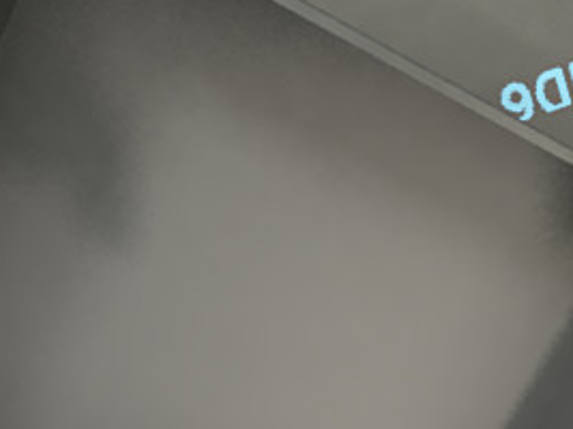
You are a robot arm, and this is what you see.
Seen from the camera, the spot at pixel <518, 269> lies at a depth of 25.3 cm.
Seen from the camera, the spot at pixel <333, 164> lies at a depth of 25.1 cm.
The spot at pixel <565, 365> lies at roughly 25.8 cm from the camera.
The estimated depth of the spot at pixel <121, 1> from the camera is 24.6 cm.
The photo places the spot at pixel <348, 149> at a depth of 25.0 cm.
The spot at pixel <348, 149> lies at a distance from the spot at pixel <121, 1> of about 6.6 cm.
